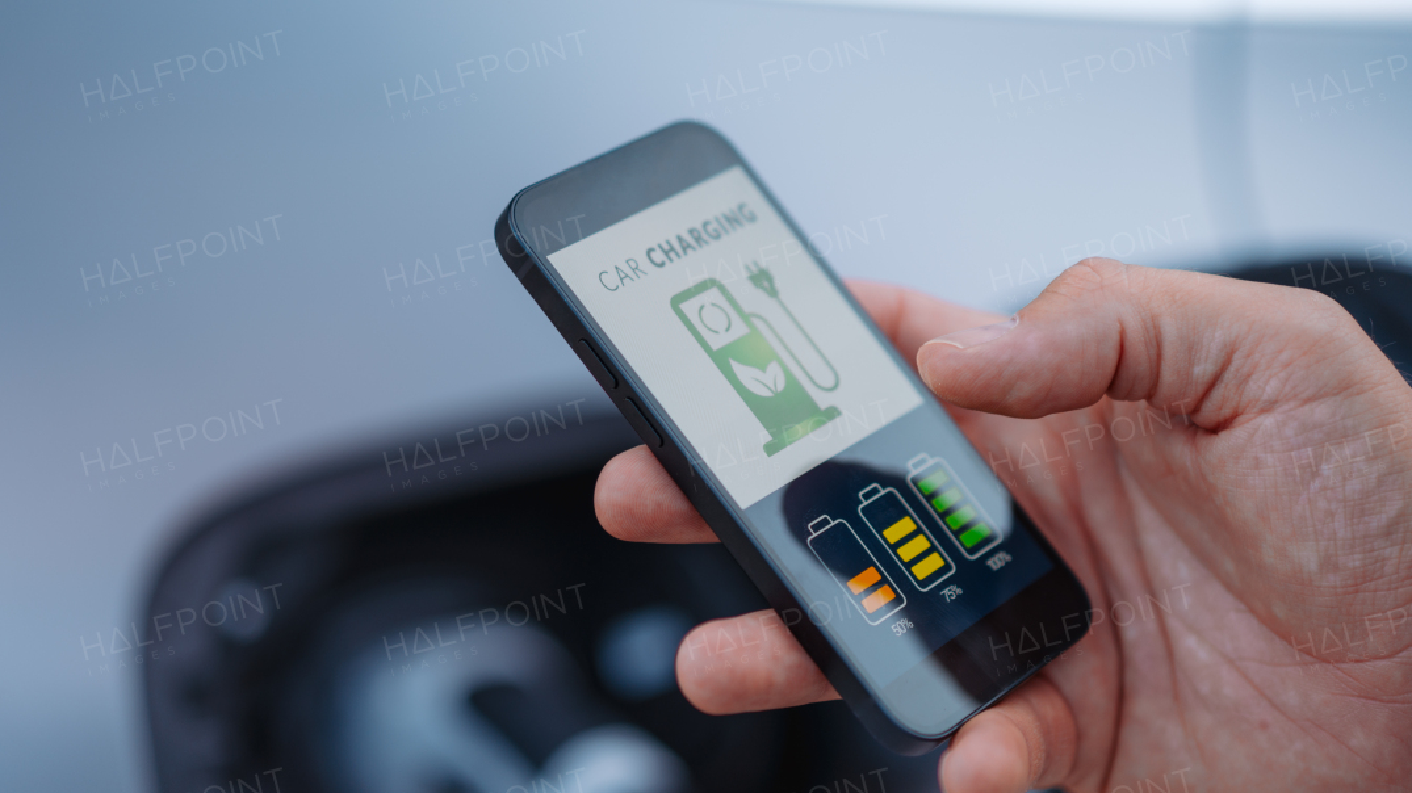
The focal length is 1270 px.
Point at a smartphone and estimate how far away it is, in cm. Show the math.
Location: (794, 429)
Edges: (577, 167), (1006, 691)
Apparent span = sqrt((1006 - 577)^2 + (691 - 167)^2) = 677 px
Real span ≈ 13.4 cm
Depth = focal length * real span / apparent span = 1270 * 13.4 / 677 = 25.1 cm
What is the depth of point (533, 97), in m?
0.287
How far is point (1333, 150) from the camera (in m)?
0.303
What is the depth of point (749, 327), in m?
0.258
